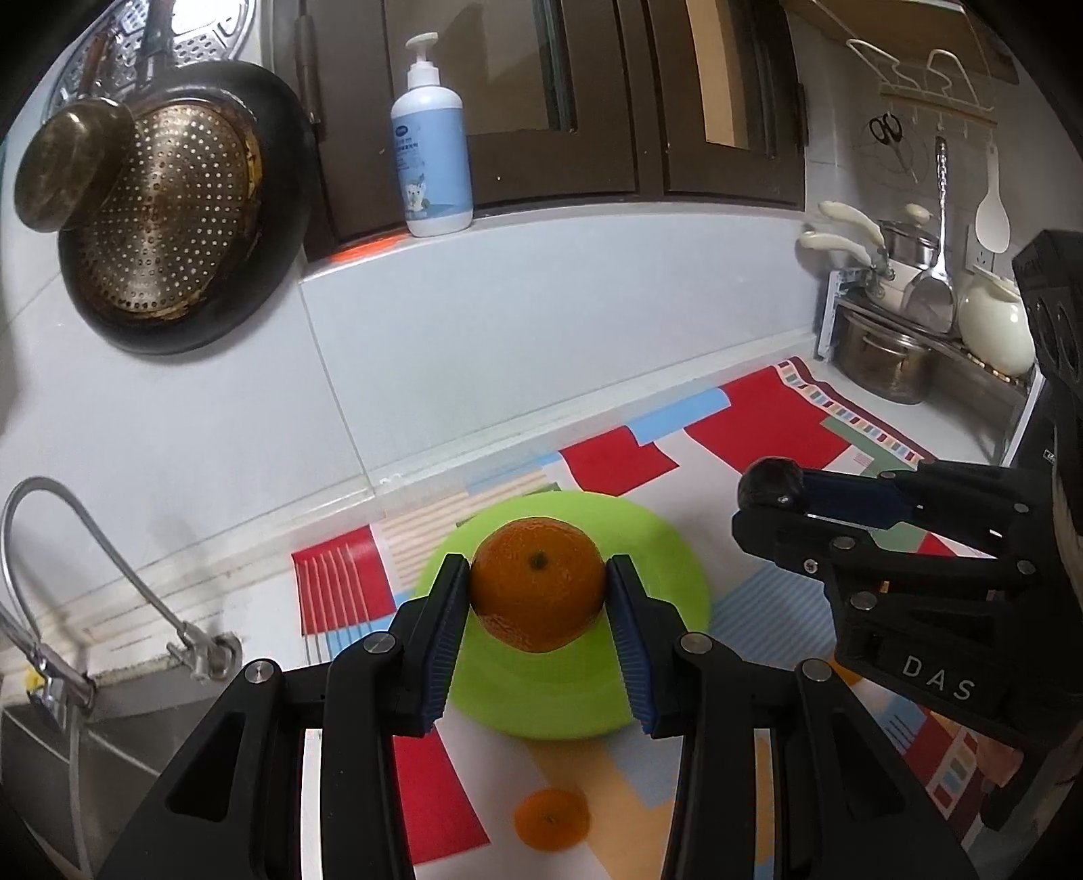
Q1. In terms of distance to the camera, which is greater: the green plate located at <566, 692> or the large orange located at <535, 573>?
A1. the green plate

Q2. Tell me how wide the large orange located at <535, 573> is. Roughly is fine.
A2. approx. 0.04 m

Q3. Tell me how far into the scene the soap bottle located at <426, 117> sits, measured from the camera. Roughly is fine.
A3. approx. 0.23 m

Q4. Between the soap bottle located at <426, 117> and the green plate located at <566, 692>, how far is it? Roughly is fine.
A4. approx. 0.42 m

